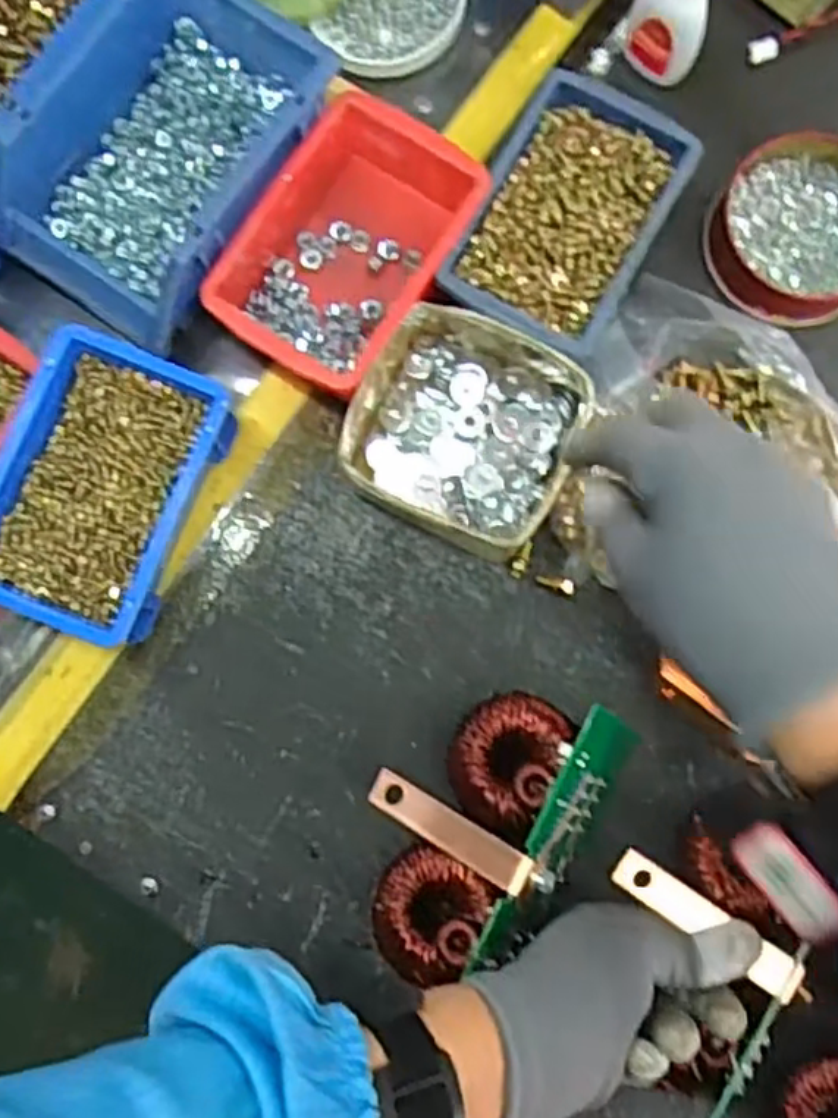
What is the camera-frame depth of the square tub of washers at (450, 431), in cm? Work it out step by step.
Opposite edges: (362, 377), (566, 478)
Physical size across the line of sight ≈ 12.5 cm
Size in pixels = √((566 - 362)² + (478 - 377)²) = 228 px
Focal length ≈ 900 px
Depth = focal length × physical size / size in pixels = 900 × 12.5 / 228 = 49.3 cm
